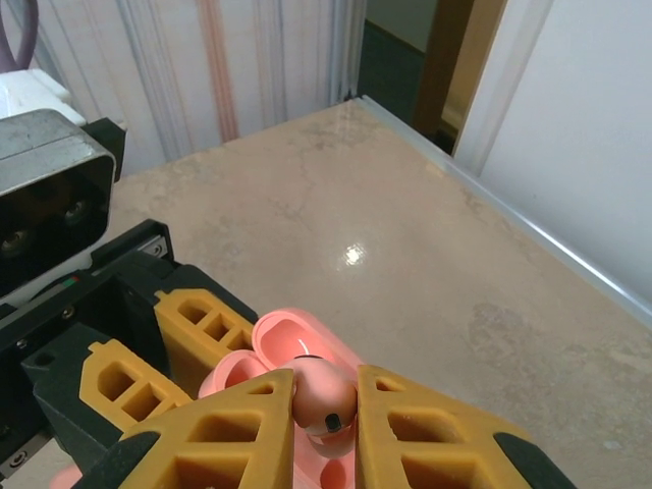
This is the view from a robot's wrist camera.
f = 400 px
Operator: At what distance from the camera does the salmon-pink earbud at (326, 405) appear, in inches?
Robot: Close to 3.3 in.
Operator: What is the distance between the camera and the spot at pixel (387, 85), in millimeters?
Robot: It's roughly 2454 mm from the lens.
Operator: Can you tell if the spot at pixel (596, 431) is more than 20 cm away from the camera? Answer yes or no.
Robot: yes
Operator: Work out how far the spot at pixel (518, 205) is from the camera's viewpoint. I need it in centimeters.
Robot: About 67.7 cm.
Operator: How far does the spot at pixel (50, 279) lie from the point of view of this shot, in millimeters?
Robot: 147 mm.
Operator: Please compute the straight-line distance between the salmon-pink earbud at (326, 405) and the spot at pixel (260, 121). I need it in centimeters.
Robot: I get 74.0 cm.
